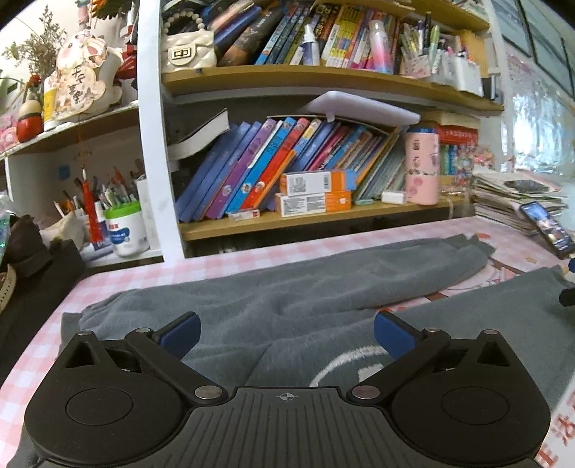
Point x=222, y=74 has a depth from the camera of 0.379m.
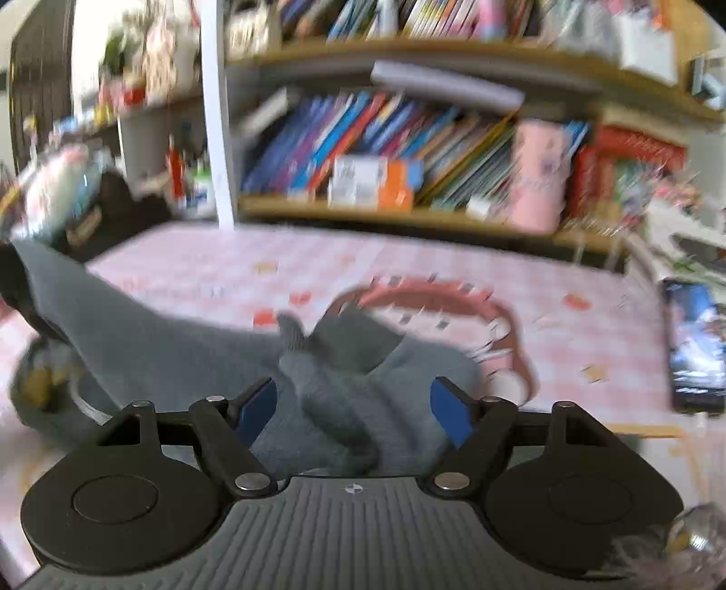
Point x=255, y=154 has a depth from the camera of 0.621m.
